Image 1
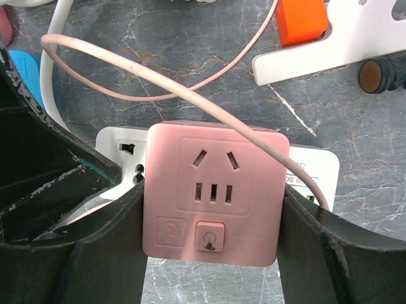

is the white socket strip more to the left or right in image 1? right
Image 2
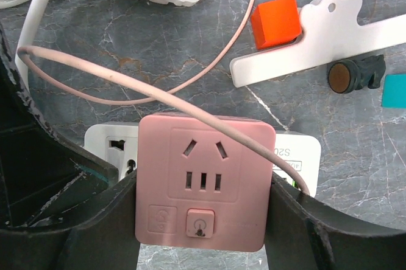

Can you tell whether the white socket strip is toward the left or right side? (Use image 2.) left
